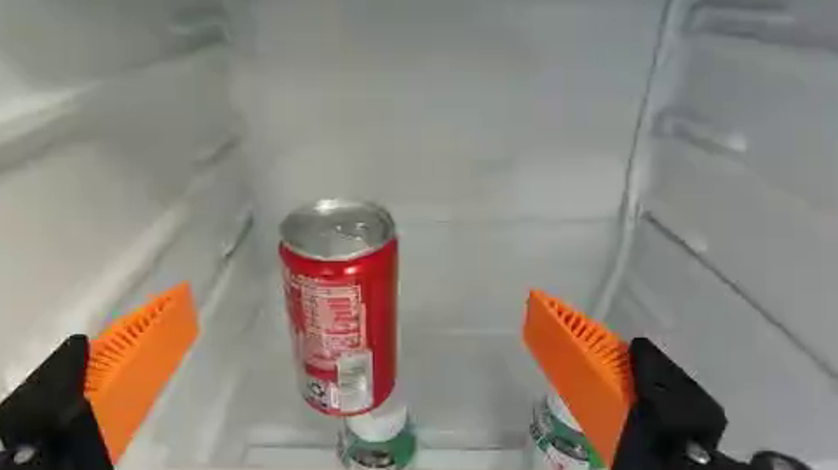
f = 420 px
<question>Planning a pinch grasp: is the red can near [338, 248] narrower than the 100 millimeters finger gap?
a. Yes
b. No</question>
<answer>a</answer>
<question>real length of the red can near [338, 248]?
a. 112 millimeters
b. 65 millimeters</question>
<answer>a</answer>
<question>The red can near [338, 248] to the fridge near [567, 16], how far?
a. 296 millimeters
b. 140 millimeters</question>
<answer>a</answer>
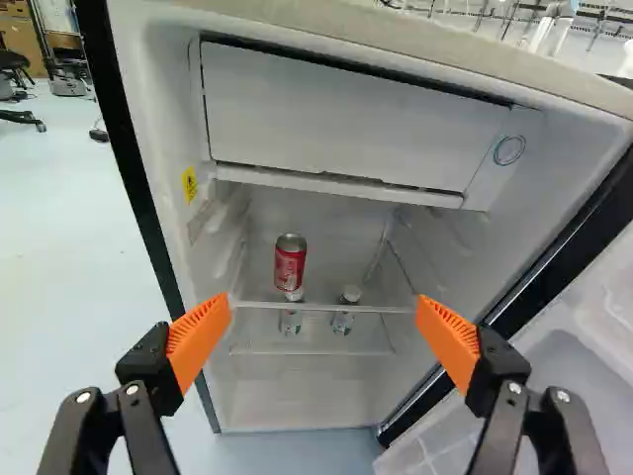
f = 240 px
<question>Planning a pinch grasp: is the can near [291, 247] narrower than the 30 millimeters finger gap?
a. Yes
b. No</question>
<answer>b</answer>
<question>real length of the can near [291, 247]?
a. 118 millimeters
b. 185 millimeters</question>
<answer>a</answer>
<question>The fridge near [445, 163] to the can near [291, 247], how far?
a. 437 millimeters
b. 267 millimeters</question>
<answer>b</answer>
